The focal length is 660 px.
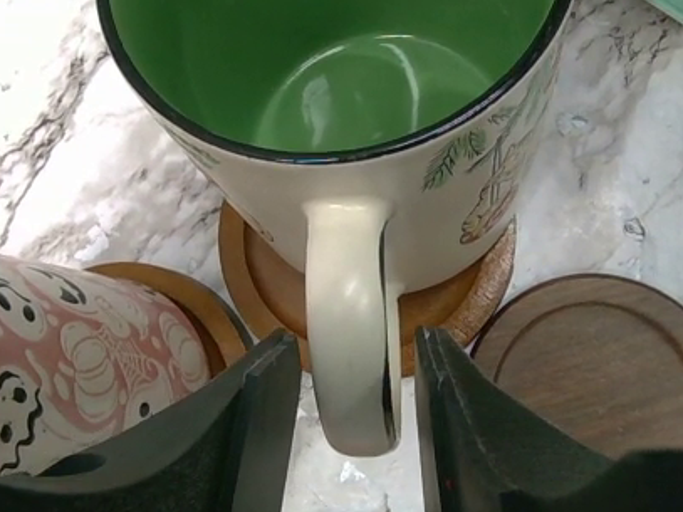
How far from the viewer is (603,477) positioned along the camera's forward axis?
34 mm

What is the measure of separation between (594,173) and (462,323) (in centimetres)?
7.3

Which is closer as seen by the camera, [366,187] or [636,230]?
[366,187]

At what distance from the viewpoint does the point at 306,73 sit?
22.9cm

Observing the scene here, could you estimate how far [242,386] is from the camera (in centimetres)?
10.5

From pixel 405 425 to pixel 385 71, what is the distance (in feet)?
0.409

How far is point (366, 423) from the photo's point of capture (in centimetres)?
13.9

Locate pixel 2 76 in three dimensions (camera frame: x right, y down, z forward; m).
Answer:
(-0.147, -0.078, 0.295)

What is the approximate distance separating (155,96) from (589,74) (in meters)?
0.170

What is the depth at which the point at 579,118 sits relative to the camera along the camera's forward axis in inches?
9.34

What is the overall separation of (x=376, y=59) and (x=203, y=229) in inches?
3.76

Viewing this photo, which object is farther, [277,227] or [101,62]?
[101,62]

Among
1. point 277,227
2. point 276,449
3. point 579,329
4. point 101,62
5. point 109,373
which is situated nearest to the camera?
point 276,449

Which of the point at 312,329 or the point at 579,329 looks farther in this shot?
the point at 579,329

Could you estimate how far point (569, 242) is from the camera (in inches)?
9.14

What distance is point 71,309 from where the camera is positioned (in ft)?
0.578

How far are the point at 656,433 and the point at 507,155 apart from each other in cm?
12.6

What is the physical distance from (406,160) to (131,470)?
7.3 cm

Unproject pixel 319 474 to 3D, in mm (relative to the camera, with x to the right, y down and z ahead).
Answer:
(-8, 80, 241)

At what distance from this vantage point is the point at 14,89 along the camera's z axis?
0.960ft

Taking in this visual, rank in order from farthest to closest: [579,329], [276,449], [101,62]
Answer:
[101,62]
[579,329]
[276,449]

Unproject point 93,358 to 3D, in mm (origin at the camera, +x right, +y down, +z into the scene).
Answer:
(-63, 26, 173)

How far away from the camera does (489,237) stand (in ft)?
0.645
